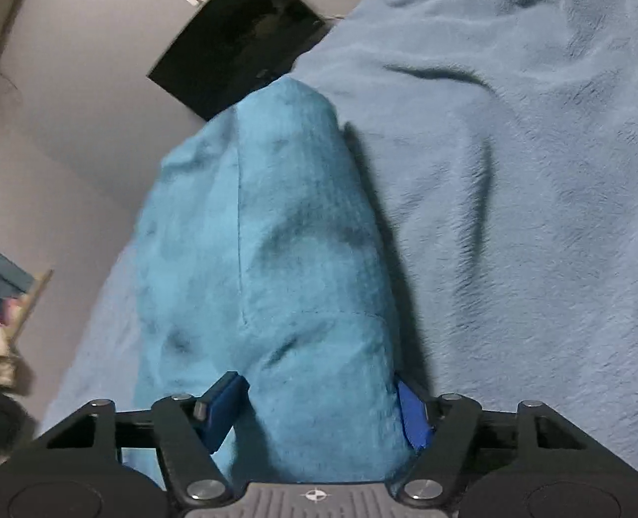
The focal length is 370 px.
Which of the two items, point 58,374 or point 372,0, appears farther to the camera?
point 58,374

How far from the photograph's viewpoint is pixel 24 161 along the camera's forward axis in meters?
2.003

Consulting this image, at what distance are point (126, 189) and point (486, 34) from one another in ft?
8.535

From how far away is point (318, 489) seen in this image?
2.32 inches

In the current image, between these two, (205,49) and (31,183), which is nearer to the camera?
(205,49)

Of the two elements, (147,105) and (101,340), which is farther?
(147,105)

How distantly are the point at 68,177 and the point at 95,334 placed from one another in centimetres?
197.8

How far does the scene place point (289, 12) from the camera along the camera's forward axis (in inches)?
58.09

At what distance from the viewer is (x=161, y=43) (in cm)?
168.6

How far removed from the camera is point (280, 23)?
1.517 meters

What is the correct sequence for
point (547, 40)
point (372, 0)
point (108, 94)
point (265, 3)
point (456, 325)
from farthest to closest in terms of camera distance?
1. point (108, 94)
2. point (265, 3)
3. point (372, 0)
4. point (547, 40)
5. point (456, 325)

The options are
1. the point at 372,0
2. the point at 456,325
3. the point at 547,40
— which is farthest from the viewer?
the point at 372,0

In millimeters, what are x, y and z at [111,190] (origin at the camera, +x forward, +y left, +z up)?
(2387, 1518, 535)

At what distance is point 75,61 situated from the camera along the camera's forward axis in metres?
1.698

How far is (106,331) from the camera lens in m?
0.836

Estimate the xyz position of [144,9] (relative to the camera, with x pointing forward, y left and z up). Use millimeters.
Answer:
(1532, 940, 1403)

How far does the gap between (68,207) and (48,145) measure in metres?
0.524

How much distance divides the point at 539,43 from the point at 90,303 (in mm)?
2492

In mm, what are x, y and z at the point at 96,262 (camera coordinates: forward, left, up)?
(2190, 1509, 3)

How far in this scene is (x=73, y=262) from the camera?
2057mm

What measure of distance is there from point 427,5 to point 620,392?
588mm

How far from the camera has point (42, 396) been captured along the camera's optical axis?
153.8 cm

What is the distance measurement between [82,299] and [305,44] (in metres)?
1.975
